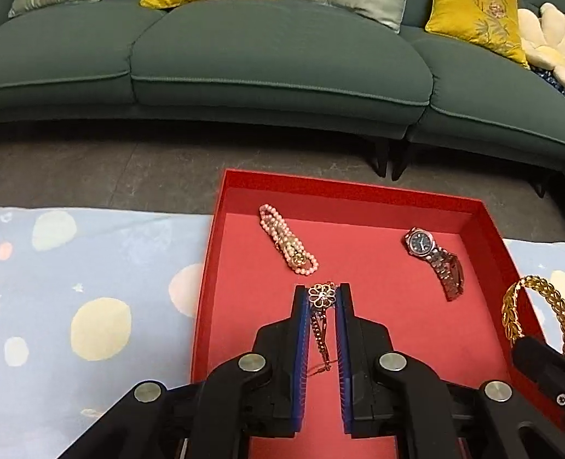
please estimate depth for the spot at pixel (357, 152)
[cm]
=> 106.1
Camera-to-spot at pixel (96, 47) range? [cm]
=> 61.5
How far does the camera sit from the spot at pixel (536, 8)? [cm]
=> 97.5
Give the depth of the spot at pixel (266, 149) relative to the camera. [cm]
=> 100.9
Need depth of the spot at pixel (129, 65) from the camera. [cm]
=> 63.7
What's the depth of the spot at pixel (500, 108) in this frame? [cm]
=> 72.3
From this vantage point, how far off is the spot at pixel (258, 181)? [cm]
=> 27.0
